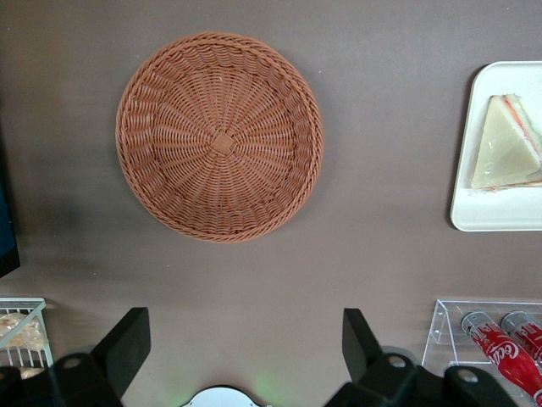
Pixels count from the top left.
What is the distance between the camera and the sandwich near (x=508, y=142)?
18.3 inches.
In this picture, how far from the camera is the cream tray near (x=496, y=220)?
21.9 inches.
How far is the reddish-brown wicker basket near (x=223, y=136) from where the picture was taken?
19.5 inches.
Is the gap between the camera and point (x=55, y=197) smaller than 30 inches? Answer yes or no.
Yes.
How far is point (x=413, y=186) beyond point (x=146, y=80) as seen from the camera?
3.7 inches.
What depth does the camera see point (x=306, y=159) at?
18.9 inches.
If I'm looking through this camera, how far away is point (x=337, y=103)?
19.6 inches.
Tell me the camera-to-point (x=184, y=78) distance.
18.7 inches.
